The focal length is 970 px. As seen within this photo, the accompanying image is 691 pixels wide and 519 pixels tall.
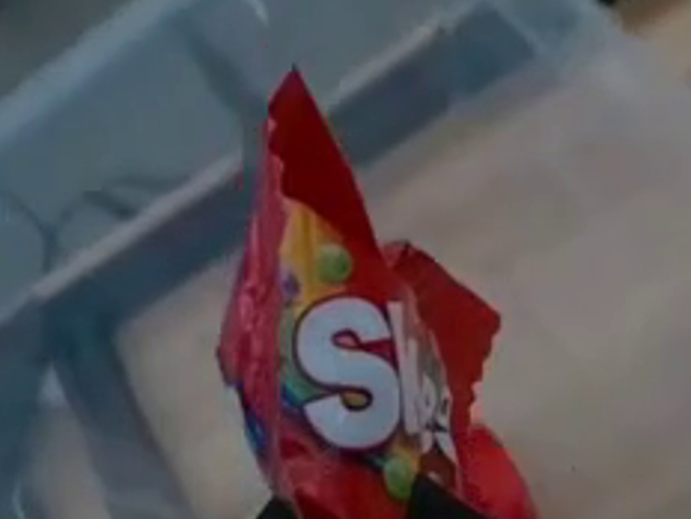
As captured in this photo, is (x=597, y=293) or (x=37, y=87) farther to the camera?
(x=597, y=293)

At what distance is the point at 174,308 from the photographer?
37.9 cm

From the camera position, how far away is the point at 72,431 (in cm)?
35.0

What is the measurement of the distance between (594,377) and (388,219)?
96 mm

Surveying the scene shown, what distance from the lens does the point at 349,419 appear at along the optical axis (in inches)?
3.40

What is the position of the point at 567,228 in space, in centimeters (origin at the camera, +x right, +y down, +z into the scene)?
(7.5, -1.0, 34.2)

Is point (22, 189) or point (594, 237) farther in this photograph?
point (594, 237)

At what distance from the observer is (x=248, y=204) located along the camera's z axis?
0.38m

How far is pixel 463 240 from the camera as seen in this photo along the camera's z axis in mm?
352

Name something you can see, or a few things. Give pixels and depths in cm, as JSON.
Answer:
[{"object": "crumpled red packet", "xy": [341, 377], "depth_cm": 8.8}]

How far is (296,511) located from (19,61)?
6.058 ft

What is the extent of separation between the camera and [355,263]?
9.3 centimetres

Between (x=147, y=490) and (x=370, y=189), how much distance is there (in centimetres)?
14.0

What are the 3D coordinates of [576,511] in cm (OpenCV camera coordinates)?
(7.1, 7.8, 29.9)

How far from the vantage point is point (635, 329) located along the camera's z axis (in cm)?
31.9

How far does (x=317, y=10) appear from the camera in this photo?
257 millimetres

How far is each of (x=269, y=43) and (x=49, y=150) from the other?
0.211ft

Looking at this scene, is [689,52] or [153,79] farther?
[689,52]
